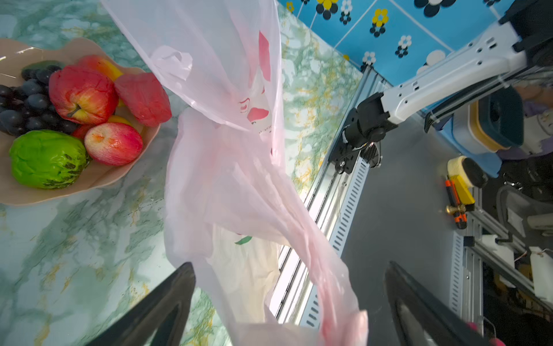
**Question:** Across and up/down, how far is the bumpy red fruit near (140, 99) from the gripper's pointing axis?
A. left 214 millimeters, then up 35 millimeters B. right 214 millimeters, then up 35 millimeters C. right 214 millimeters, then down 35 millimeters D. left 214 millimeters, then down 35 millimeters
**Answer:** A

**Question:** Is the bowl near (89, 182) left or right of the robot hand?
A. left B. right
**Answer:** A

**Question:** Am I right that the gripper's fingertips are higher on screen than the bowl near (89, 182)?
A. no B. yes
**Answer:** A

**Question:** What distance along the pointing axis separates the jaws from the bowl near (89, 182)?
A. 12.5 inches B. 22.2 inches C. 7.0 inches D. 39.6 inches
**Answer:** C

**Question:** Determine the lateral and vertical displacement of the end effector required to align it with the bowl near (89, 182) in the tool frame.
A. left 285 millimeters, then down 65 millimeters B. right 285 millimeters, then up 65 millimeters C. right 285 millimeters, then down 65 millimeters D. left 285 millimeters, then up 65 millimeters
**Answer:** A

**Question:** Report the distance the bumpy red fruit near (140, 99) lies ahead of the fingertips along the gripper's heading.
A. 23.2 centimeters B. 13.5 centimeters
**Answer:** A

